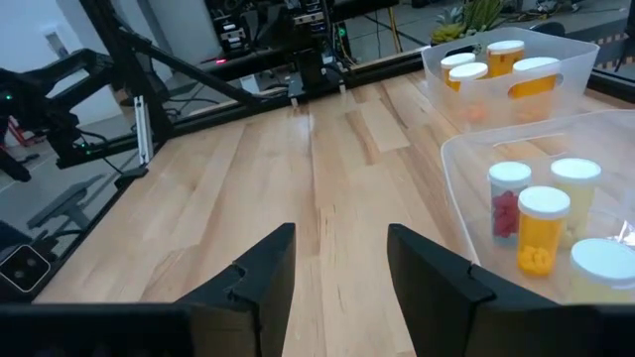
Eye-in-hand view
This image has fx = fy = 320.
In the wrist image, what vertical offset does the white ribbed cap near (459, 59) have from the end effector's pointing axis?

A correction of 2.3 in up.

What's the fingertip-to-target distance if the target is the pale yellow bottle near (576, 173)?

Approximately 7.7 in.

What advance is still needed to bring the fingertips level with the white ribbed cap near (459, 59)?

About 15.4 in, forward only.

The gripper must shift which way to line up with the white ribbed cap near (459, 59), left or right?

Easy: right.

